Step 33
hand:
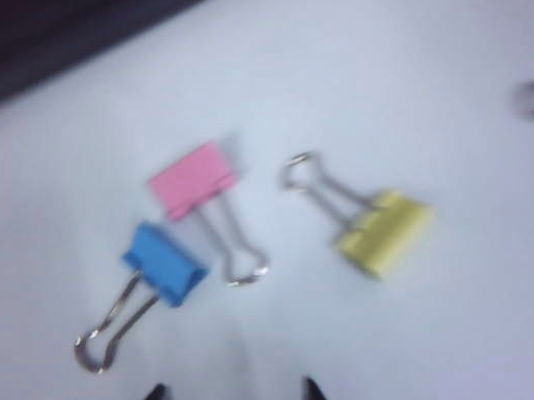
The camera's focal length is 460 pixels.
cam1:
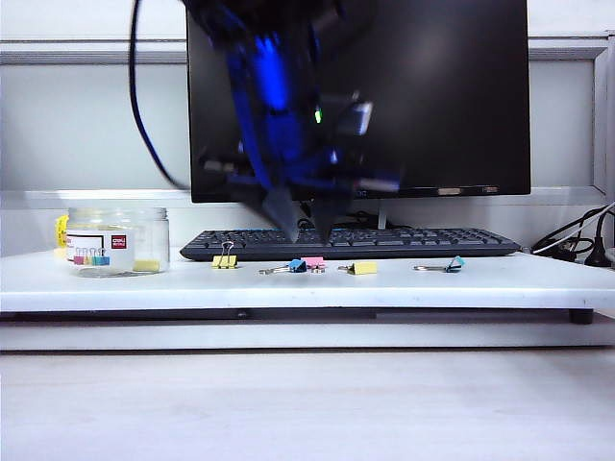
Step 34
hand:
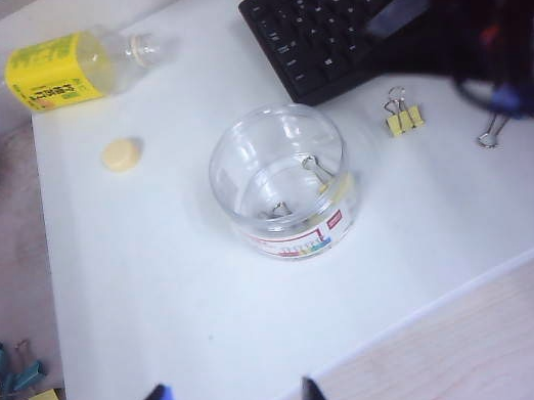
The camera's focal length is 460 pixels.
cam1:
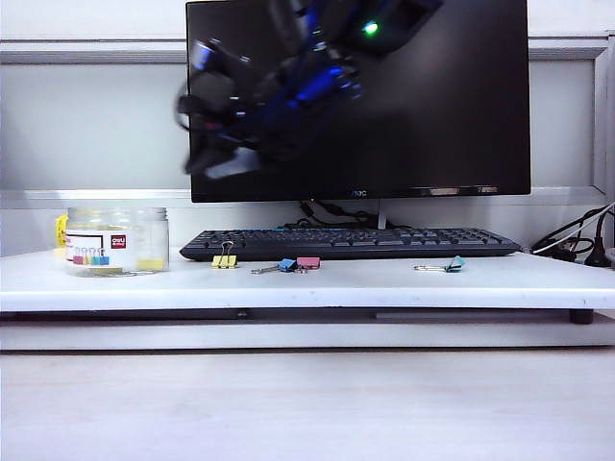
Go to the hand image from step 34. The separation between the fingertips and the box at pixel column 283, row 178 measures 30.4 centimetres.
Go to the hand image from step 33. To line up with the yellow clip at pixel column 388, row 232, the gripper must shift right.
